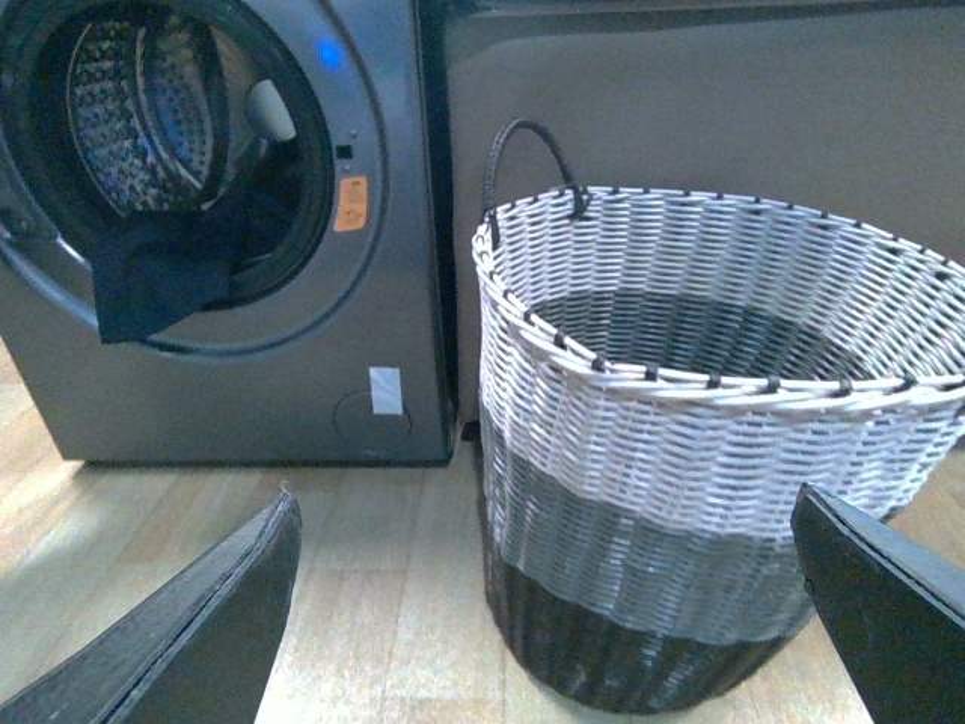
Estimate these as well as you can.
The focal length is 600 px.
how far sideways is the woven basket at (709, 451) from the tool tip
(in centimeters) No need to be exact. Answer in a sentence.

The lateral shift required before the jaws line up with the woven basket at (709, 451) is 12 cm to the right.

Report the distance the woven basket at (709, 451) lies ahead of the fingertips along the gripper's heading. (in centimeters) No need to be exact. Answer in a sentence.

Projected onto the approach axis, the distance from the fingertips to the woven basket at (709, 451) comes to 19 cm.

